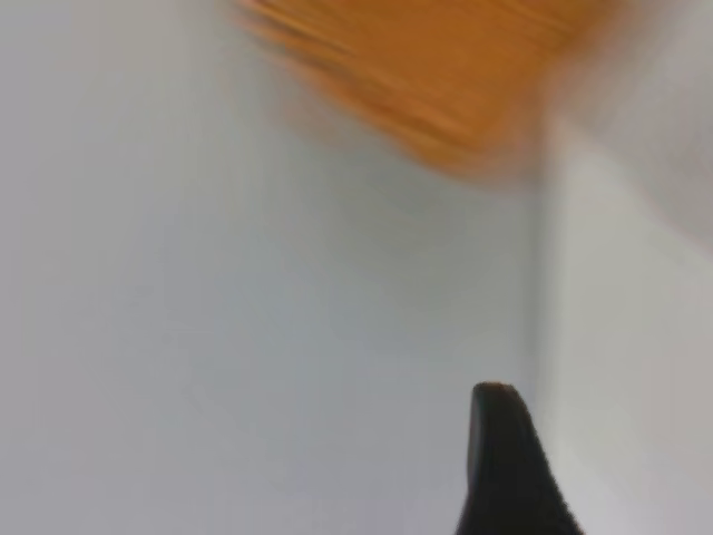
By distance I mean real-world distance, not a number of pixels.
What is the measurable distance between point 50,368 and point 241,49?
221mm

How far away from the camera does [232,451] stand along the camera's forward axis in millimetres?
429

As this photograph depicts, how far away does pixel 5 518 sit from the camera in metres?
0.41

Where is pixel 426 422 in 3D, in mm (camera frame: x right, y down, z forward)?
(41, 97, 448)

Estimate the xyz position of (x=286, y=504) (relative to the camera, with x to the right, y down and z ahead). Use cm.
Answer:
(-4.9, 14.6, 43.9)

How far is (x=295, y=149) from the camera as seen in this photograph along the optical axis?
42.3 cm

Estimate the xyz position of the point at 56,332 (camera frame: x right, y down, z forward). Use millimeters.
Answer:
(-180, 33, 404)

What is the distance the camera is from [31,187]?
397mm

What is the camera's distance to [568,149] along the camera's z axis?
0.44m

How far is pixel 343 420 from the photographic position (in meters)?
0.44

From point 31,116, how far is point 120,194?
0.214 feet

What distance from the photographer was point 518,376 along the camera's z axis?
446 millimetres

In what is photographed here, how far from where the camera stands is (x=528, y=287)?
0.44 metres

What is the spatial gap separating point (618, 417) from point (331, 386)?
0.570 feet

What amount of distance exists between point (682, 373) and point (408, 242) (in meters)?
0.17

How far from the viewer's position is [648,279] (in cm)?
39.4

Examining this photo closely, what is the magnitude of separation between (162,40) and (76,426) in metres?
0.23

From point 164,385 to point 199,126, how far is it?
0.16m
